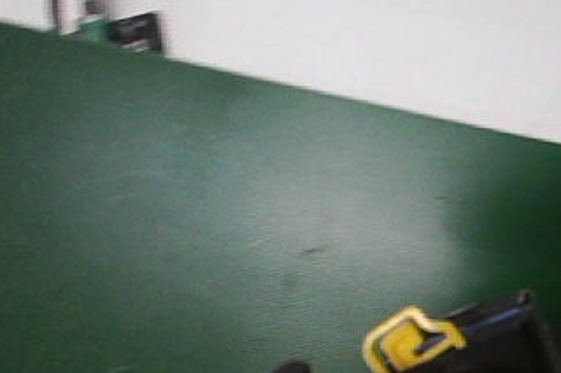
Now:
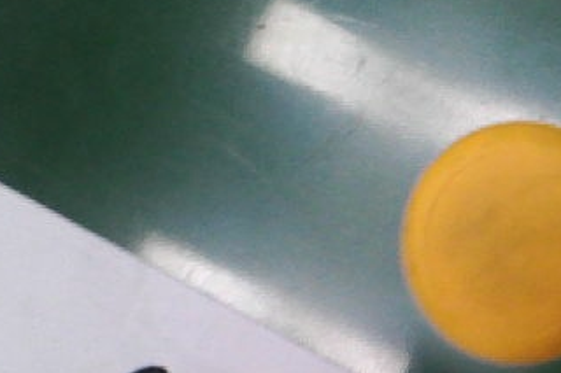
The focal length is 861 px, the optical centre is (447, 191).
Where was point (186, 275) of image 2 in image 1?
out of view
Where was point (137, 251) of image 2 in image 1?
out of view
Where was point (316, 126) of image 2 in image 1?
out of view
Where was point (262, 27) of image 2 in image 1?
out of view
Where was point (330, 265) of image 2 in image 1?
out of view
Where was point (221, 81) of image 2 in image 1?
out of view
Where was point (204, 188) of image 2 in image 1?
out of view
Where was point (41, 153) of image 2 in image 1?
out of view
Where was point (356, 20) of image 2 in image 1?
out of view
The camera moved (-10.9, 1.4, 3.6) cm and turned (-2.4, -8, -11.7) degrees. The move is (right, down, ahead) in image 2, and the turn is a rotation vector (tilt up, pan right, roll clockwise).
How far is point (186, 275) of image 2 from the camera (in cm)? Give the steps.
In image 1: out of view, so can't triangulate
Estimated depth ≈ 22.8 cm
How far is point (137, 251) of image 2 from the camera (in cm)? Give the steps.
In image 1: out of view, so can't triangulate
Estimated depth ≈ 23.1 cm
